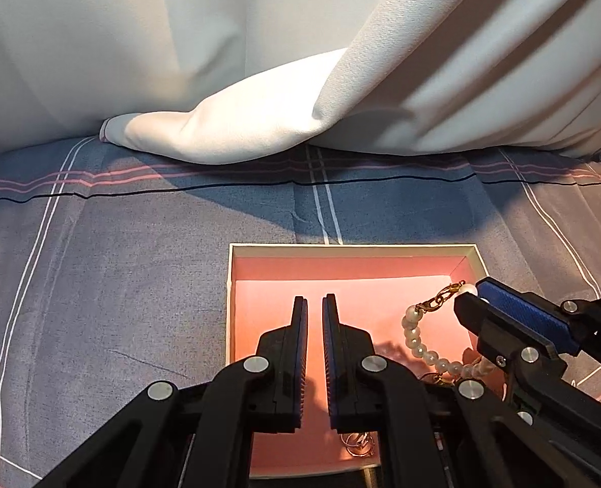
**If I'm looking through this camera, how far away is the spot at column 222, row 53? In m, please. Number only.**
0.28

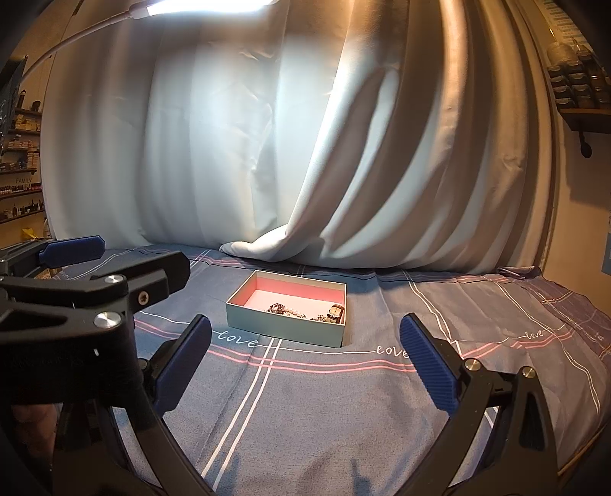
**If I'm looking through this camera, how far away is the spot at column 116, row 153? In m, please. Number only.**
0.50

